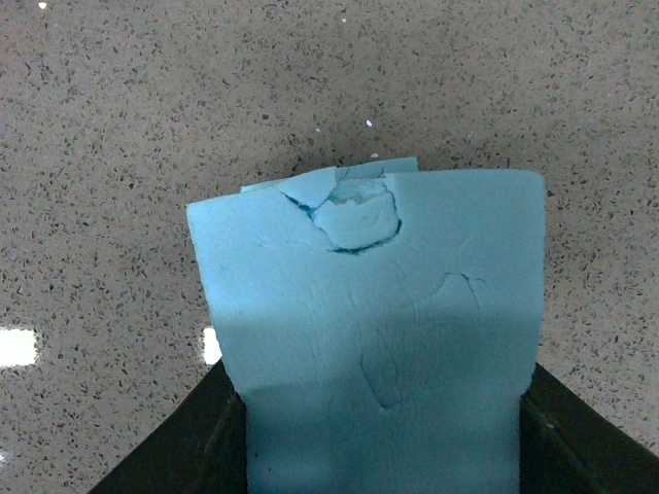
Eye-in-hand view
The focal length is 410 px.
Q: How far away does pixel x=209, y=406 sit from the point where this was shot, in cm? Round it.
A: Roughly 7 centimeters.
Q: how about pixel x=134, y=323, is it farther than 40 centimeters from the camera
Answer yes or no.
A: No.
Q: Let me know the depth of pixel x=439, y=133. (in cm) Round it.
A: Roughly 19 centimeters.
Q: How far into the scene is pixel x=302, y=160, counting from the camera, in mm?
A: Roughly 194 millimeters.
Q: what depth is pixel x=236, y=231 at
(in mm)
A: Roughly 69 millimeters.
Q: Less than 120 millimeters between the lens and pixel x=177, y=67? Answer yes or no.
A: No.
